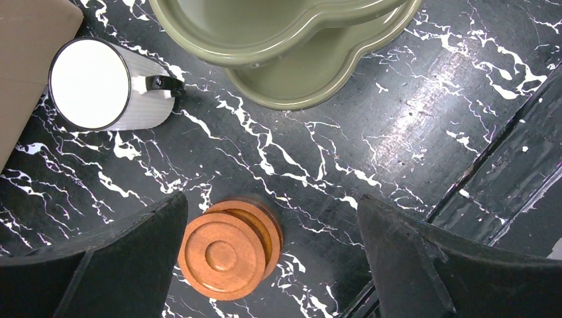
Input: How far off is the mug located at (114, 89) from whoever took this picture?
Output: Close to 0.267 m.
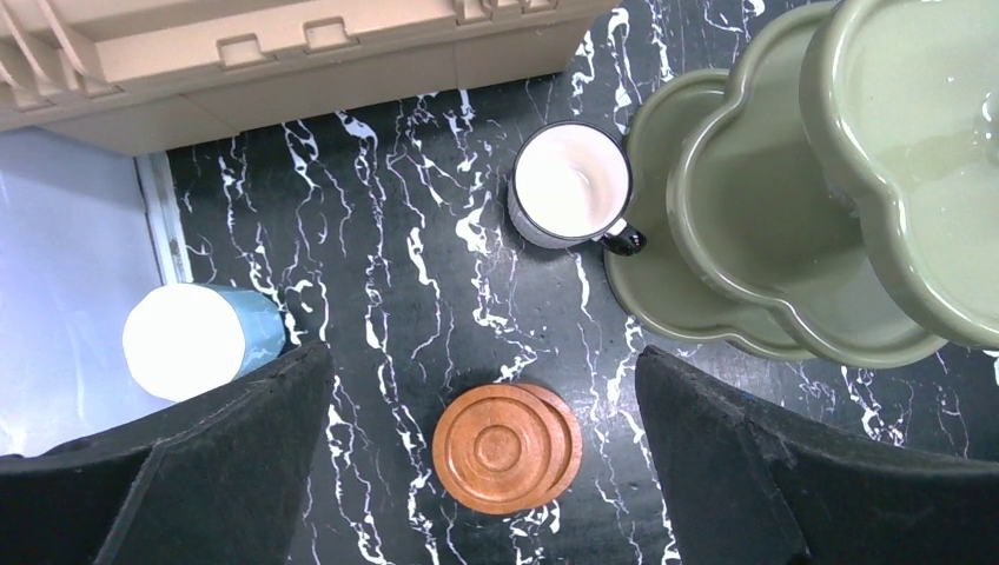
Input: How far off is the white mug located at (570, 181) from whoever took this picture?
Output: Close to 0.373 m.
